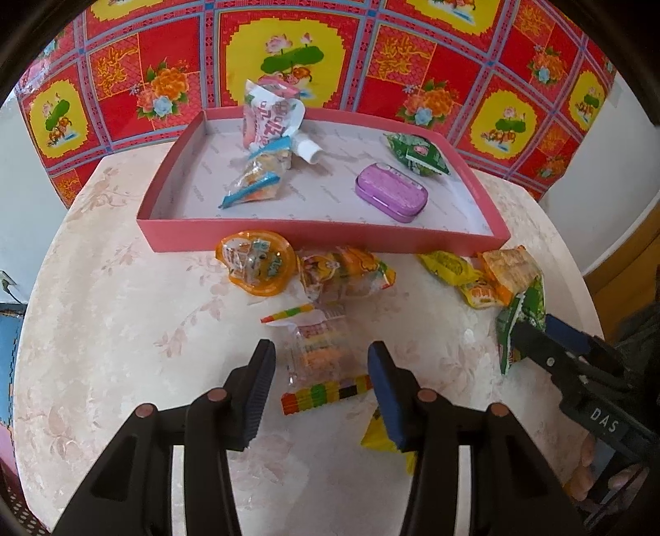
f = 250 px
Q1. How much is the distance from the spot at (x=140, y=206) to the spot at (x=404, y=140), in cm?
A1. 24.0 cm

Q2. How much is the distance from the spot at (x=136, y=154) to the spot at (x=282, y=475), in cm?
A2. 32.1 cm

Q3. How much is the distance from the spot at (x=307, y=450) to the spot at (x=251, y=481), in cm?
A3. 3.4 cm

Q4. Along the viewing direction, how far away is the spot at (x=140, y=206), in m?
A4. 0.124 m

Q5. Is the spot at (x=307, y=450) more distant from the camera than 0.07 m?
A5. Yep

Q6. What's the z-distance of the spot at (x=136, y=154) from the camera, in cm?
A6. 20.1 cm

